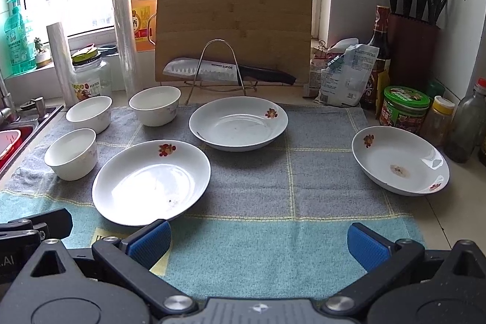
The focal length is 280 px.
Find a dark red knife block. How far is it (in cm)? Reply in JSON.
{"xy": [412, 37], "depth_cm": 50.8}
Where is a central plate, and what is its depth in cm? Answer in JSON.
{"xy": [235, 124], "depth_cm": 53.6}
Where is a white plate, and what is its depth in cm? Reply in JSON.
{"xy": [153, 180], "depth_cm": 40.2}
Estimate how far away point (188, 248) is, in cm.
31.7
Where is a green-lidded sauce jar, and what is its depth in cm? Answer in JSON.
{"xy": [405, 107], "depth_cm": 48.1}
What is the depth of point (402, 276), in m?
0.068
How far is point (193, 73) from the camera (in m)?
0.585
